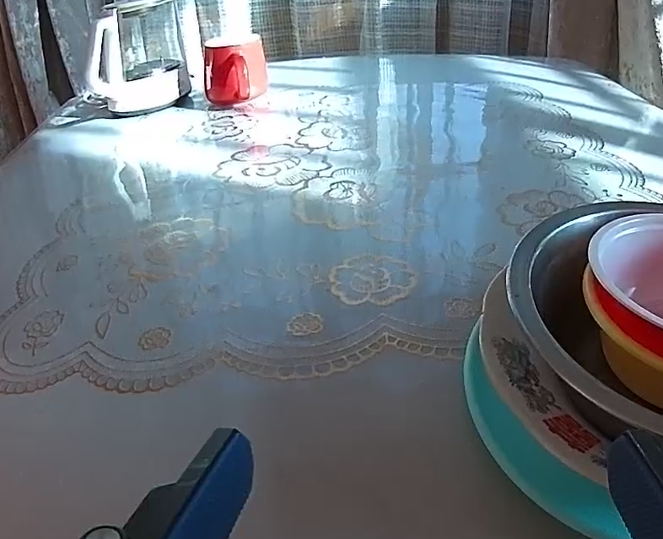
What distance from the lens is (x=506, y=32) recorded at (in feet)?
3.579

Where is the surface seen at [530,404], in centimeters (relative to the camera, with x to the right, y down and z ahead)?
(7.4, 5.1, 18.1)

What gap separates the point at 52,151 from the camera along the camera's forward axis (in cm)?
63.0

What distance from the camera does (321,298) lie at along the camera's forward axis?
1.066ft

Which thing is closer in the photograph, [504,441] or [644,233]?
[504,441]

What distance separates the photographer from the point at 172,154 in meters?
0.553

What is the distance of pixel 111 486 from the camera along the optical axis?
0.719 feet

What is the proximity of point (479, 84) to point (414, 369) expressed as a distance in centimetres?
57.9

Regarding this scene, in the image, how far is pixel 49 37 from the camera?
94.9 cm

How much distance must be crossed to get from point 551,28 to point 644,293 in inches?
38.56

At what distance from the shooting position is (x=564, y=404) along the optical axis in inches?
7.14

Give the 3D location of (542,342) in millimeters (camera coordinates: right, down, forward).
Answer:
(75, 26, 173)

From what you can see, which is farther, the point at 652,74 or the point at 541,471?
the point at 652,74

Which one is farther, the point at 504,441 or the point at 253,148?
the point at 253,148

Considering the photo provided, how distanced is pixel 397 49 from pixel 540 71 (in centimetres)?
42.7

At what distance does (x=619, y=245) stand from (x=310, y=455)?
0.179 m

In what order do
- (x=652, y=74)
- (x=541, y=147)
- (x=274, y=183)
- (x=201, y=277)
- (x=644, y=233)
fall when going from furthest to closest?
1. (x=652, y=74)
2. (x=541, y=147)
3. (x=274, y=183)
4. (x=201, y=277)
5. (x=644, y=233)

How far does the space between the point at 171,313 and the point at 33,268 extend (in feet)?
0.548

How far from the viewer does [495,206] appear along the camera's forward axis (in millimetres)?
407

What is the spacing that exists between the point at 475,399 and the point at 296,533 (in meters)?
0.102

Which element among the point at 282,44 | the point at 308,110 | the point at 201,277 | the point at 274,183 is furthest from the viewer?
the point at 282,44

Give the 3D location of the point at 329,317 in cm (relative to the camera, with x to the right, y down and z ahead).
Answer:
(-0.1, 2.9, 30.9)

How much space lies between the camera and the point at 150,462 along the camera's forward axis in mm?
230
